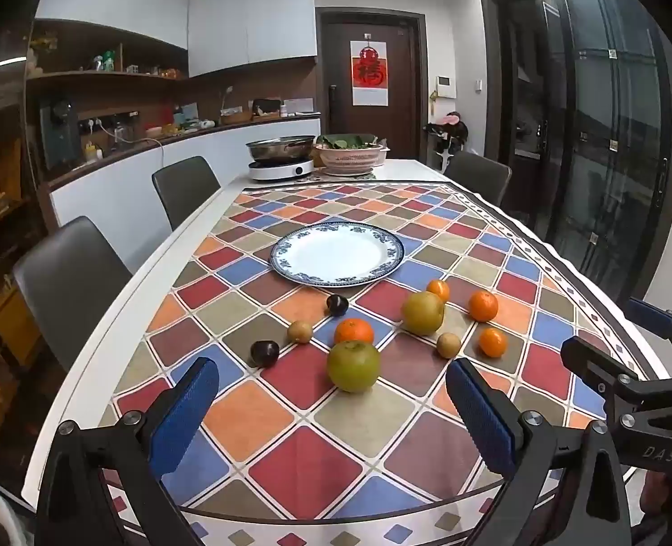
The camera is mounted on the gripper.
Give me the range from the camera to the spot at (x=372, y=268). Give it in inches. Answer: 16.4 inches
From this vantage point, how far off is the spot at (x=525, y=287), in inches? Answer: 14.4 inches
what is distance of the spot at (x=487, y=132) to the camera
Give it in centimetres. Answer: 164.3 centimetres
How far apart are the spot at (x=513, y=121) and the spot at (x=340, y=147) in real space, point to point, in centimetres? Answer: 155.5 centimetres
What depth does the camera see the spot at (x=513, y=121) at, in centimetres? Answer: 152.9 centimetres
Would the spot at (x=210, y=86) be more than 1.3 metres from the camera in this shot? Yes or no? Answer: Yes
